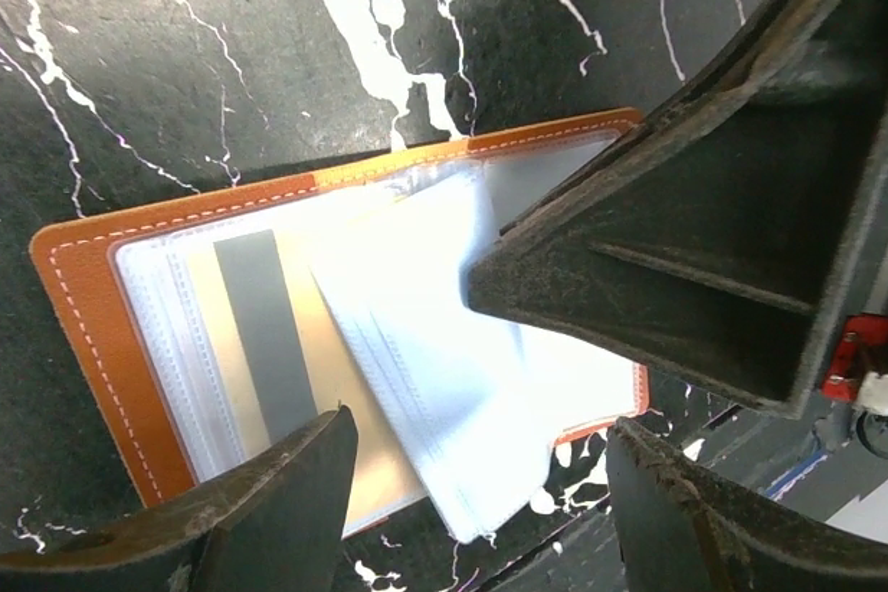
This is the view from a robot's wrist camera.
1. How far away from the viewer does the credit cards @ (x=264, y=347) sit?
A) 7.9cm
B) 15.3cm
B)
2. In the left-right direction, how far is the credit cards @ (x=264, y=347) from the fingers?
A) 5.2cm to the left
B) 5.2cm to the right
A)
